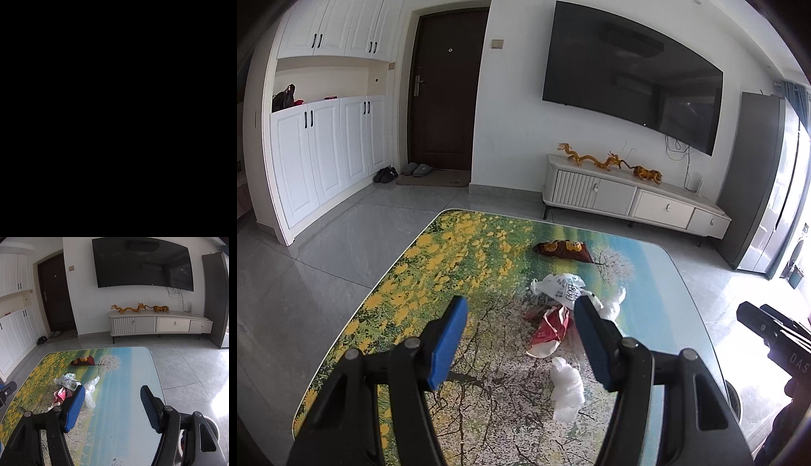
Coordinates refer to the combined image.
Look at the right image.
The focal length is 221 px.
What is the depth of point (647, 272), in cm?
40.7
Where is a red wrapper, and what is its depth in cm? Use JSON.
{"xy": [550, 328], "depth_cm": 24.1}
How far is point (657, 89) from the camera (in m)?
1.14
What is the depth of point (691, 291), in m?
1.06
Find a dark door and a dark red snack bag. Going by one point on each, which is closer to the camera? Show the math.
Dark door: at (445, 97), depth ≈ 187.0 cm
Dark red snack bag: at (563, 248), depth ≈ 40.2 cm
Depths: 40.2 < 187.0
Closer to the camera: dark red snack bag
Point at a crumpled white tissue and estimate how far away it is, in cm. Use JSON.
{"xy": [567, 389], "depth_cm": 18.4}
